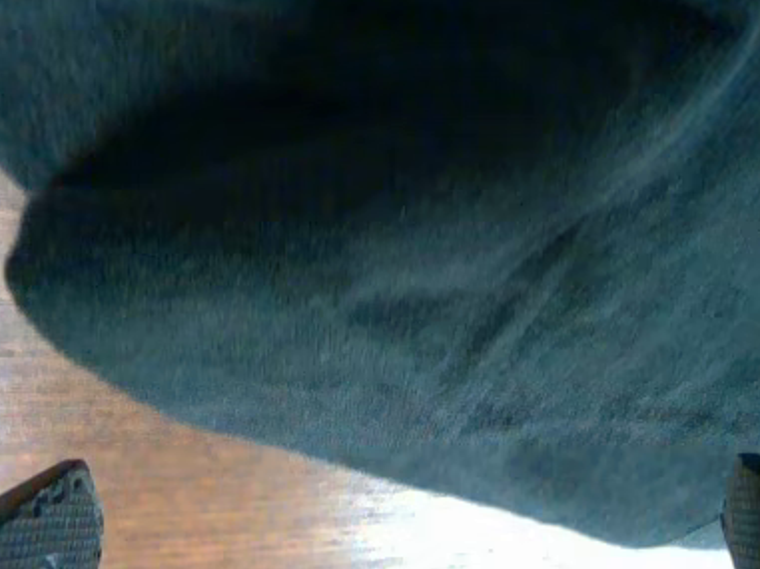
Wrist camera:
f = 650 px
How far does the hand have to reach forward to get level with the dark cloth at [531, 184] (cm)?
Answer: 2.0
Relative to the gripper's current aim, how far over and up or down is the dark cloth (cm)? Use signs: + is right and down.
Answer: [1.8, -4.1]
